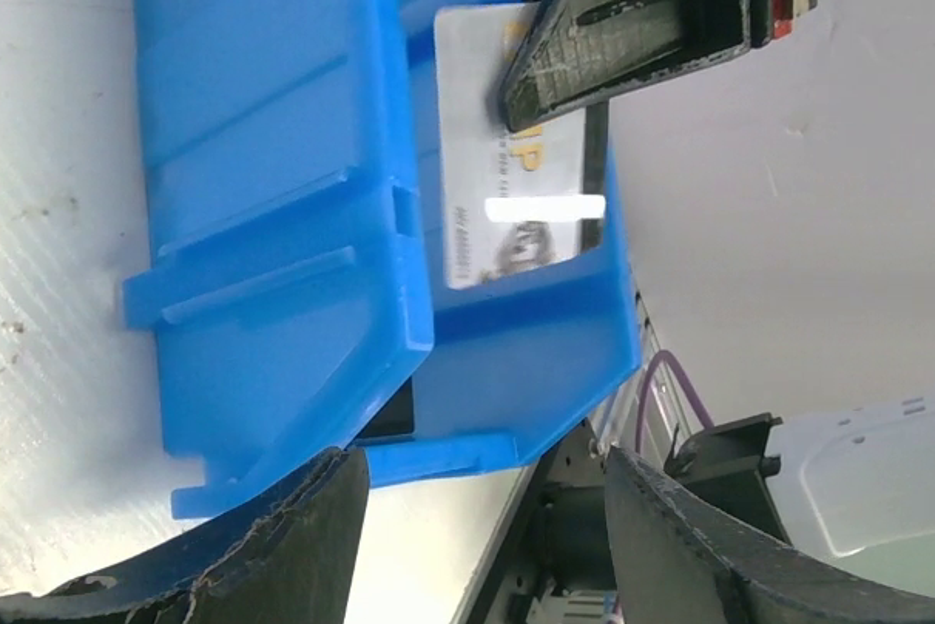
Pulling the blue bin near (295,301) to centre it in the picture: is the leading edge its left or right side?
right
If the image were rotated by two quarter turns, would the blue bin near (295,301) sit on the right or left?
right
